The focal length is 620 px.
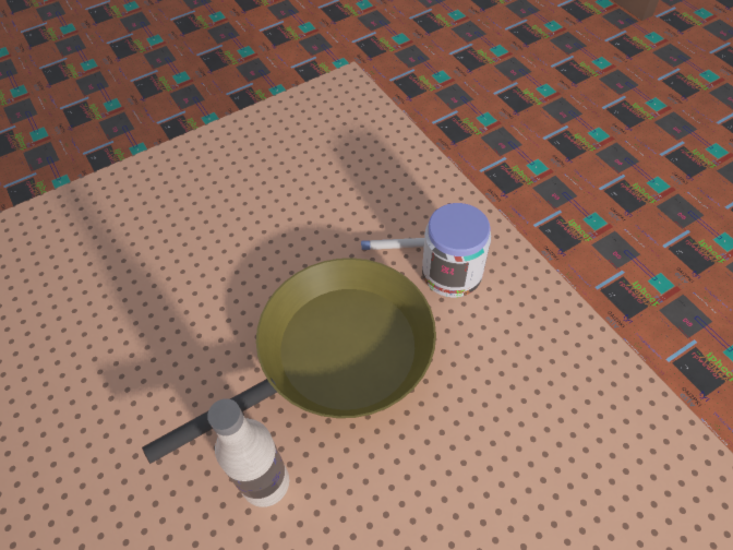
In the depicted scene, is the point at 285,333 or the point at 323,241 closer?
the point at 285,333

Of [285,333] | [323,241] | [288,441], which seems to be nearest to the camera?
[288,441]

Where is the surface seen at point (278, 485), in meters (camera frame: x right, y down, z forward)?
(-0.101, 0.243, 0.722)

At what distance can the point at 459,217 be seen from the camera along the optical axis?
0.841 meters

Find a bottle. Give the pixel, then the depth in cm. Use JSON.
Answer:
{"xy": [248, 454], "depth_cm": 62.5}

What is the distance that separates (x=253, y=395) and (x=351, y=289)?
0.221 meters

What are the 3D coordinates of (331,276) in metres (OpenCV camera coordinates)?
(-0.051, 0.002, 0.905)

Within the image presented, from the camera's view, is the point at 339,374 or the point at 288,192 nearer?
the point at 339,374

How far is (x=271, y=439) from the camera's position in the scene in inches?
25.90

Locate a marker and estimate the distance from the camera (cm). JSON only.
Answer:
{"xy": [393, 243], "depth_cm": 94.9}

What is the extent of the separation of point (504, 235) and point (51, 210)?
732 mm

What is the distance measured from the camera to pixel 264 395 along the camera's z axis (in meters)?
0.789

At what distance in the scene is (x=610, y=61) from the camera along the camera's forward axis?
2.388m

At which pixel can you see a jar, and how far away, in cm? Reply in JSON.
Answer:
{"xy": [455, 249], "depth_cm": 81.3}

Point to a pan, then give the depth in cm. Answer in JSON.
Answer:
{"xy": [334, 345], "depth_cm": 86.7}

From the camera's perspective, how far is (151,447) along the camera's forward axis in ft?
2.373

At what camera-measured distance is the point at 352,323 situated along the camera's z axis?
885 millimetres

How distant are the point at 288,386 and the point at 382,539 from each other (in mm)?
222

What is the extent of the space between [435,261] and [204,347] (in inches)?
13.54

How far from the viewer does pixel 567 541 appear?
2.372 ft

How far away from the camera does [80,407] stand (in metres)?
0.832
